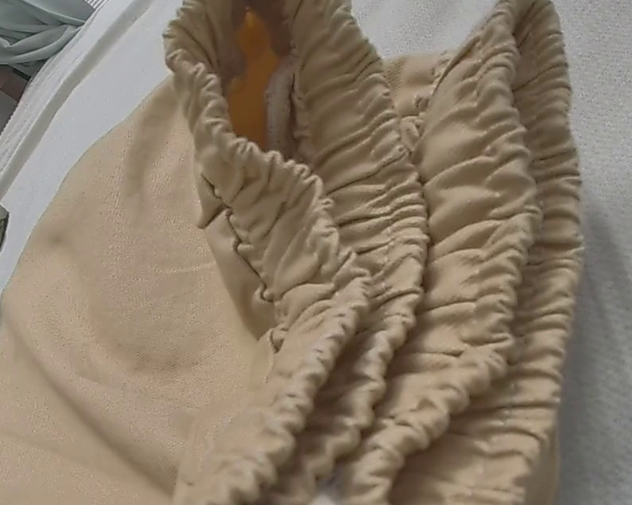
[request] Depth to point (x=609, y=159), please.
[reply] about 8.5 cm
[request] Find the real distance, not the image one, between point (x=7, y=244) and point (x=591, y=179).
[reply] about 49.5 cm
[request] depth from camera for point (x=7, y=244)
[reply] about 38.1 cm
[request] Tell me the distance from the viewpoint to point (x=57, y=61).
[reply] about 95.3 cm
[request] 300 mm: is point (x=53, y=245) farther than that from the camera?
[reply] no
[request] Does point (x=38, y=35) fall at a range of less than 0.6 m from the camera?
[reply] no
